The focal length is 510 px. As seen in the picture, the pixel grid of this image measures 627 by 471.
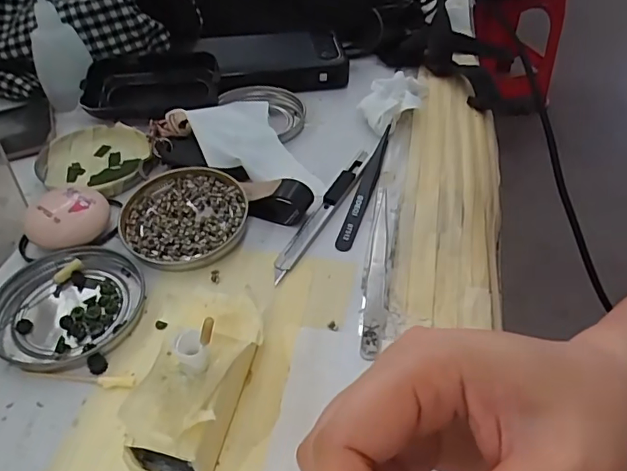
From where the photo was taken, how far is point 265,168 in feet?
1.203

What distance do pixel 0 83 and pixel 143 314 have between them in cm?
28.9

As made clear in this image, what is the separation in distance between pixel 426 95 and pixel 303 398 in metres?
0.292

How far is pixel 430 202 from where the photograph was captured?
338mm

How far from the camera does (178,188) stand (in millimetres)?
339

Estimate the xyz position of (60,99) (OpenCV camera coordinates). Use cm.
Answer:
(-21.1, -11.3, 42.5)

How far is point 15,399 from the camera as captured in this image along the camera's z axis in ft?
0.800

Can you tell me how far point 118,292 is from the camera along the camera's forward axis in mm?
290

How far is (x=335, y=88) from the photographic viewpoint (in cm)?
45.8

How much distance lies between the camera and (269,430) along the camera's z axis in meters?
0.232

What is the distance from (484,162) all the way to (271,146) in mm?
159

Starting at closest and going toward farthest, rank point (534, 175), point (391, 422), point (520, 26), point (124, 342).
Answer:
point (391, 422)
point (124, 342)
point (534, 175)
point (520, 26)

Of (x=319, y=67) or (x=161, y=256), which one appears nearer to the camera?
(x=161, y=256)

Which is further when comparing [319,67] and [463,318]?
[319,67]

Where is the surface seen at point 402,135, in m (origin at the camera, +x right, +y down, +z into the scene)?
(0.071, -0.080, 0.408)

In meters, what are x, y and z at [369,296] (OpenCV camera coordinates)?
(0.031, 0.034, 0.285)

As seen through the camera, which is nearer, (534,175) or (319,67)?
(319,67)

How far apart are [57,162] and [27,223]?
8.6cm

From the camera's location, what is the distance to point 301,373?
0.253m

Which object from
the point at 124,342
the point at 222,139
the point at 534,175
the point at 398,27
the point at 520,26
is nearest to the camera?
the point at 124,342

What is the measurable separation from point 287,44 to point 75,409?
359 millimetres

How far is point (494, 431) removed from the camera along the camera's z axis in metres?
0.151

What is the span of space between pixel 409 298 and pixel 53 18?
0.340m
